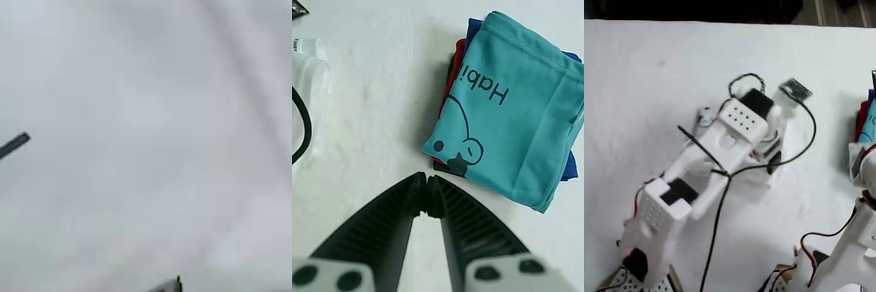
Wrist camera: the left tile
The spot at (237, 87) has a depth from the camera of 16.9 cm.
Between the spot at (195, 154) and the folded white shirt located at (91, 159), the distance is 3.4 cm.
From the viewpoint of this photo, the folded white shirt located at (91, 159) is 18.3 cm away.
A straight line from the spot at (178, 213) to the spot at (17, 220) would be 5.4 cm long.
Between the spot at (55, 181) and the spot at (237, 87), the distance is 6.7 cm.
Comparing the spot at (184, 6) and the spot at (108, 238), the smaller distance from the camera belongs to the spot at (184, 6).
